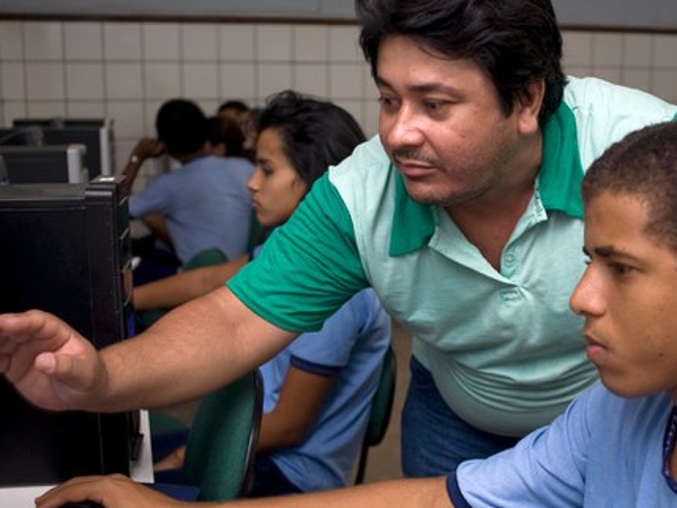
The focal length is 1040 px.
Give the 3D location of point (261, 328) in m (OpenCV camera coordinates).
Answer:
(-0.10, 0.10, 1.41)

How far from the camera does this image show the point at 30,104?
5057mm

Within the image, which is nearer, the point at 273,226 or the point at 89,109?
the point at 273,226

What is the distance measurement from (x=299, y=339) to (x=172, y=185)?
2.09 metres

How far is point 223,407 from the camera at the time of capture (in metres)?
1.49

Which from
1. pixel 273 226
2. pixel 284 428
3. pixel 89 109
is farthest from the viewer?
pixel 89 109

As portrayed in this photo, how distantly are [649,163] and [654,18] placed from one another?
5197 millimetres

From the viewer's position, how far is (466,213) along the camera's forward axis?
142cm

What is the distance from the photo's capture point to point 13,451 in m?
1.34

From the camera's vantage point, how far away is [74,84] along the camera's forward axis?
16.7 feet

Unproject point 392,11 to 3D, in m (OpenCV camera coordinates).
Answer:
(0.07, -0.29, 1.27)

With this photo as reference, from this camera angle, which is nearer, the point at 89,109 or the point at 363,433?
the point at 363,433

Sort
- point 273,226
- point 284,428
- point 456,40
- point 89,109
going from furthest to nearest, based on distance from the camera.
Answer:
point 89,109
point 273,226
point 284,428
point 456,40

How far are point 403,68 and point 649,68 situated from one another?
481cm

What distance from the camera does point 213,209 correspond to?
3780mm

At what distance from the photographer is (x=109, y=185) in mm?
1298

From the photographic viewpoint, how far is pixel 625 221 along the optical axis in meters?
0.86

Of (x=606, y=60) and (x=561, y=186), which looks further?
(x=606, y=60)

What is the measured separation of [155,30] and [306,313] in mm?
3961

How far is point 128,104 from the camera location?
17.0 feet

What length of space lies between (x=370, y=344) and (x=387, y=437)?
174cm

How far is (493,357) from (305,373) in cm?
47

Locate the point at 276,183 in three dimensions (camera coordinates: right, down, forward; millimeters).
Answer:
(-131, -150, 2256)
